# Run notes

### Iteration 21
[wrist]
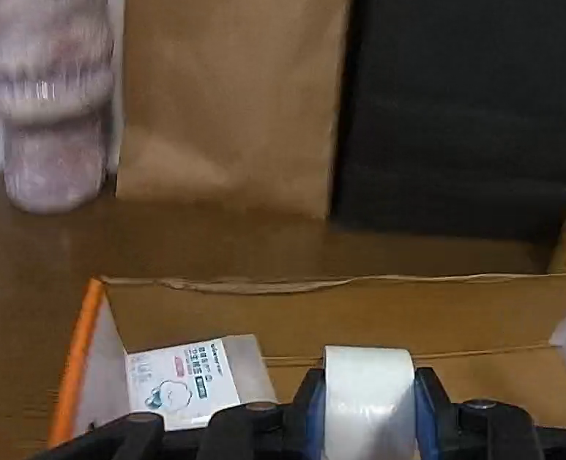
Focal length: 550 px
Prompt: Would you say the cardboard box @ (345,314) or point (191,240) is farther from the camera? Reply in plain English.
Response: That would be point (191,240).


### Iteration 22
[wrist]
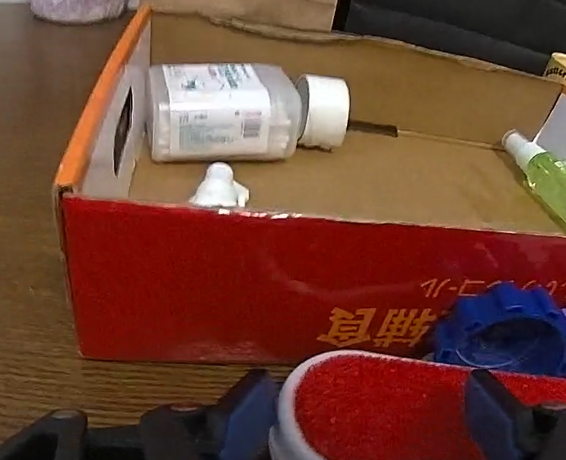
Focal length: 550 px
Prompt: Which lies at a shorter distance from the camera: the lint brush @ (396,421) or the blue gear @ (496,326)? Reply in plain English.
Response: The lint brush is closer to the camera.

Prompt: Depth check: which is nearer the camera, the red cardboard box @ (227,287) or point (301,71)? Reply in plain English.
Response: That would be the red cardboard box @ (227,287).


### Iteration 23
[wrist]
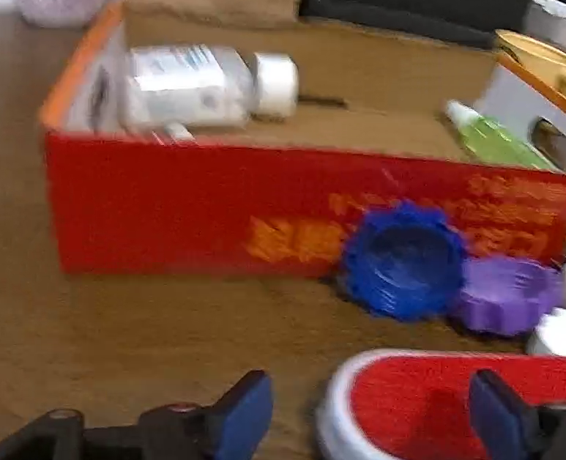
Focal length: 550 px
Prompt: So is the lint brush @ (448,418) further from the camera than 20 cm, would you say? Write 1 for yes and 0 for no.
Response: 0

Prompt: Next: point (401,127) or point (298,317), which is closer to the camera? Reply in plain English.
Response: Point (298,317) is nearer the lens.


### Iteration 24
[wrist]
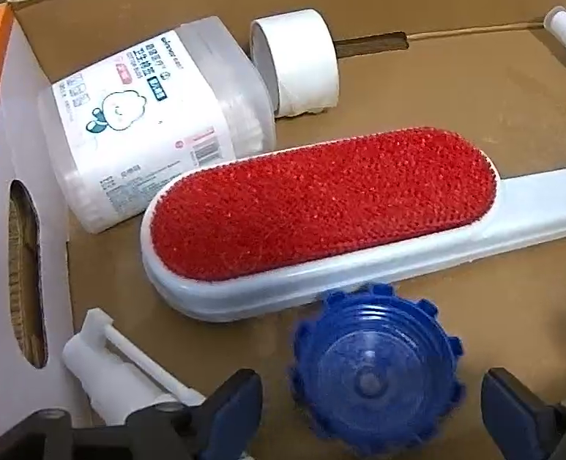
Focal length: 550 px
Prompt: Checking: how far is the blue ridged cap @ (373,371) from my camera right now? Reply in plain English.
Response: About 14.7 cm.

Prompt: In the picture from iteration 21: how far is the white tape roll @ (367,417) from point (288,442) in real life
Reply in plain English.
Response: About 3.5 cm apart.


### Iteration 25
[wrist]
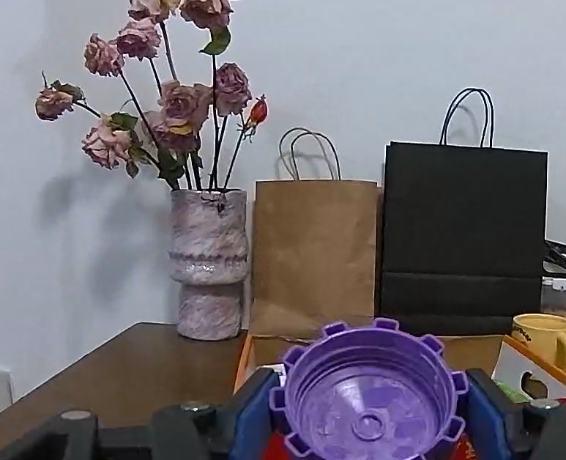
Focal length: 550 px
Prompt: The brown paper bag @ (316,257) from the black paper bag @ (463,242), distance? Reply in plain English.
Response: About 23.4 cm, straight-line.

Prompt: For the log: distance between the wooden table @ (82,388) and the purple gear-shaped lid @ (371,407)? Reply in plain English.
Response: 58.9 cm

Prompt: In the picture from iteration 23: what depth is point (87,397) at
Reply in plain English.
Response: Looks like 18.5 cm.

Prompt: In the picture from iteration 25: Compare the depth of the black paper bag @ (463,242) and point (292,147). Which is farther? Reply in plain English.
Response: Point (292,147) is deeper.

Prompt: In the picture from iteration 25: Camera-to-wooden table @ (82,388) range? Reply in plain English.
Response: I'd say 63.8 cm.

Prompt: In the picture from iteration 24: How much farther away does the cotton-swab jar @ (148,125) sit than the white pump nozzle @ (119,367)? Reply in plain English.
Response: by 2.8 cm

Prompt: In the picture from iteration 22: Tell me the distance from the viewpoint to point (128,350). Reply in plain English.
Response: It's about 18.6 cm away.

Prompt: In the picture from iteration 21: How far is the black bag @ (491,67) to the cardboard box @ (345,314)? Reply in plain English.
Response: Estimated: 24.9 cm.

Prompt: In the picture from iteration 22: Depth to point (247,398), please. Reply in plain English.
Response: Somewhere near 11.9 cm.

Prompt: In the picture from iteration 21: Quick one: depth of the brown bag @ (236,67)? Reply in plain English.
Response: It's about 46.5 cm away.

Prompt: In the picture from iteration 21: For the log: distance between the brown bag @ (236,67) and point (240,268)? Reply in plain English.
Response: Looks like 17.5 cm.

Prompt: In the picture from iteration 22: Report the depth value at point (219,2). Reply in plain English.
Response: Maybe 52.5 cm.

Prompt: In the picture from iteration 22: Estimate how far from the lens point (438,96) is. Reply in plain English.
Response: The depth is 38.6 cm.

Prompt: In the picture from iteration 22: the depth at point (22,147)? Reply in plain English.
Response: It's 29.7 cm away.

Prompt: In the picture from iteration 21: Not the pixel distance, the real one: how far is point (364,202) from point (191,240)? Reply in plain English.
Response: I'd say 15.7 cm.

